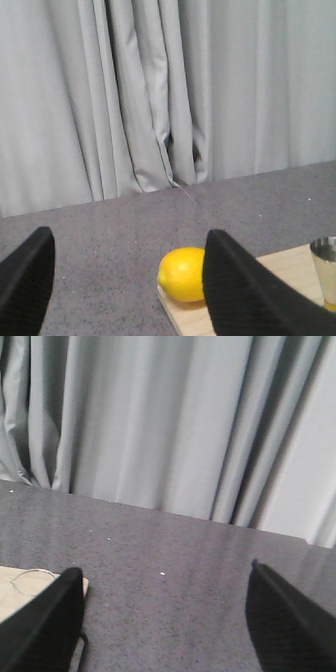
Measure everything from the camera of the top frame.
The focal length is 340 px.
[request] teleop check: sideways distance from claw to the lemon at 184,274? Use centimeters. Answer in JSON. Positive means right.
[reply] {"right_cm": 6.6}
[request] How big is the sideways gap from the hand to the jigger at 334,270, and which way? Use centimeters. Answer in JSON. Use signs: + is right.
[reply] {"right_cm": 18.7}
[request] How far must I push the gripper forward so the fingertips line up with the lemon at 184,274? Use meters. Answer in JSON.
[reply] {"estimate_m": 0.235}
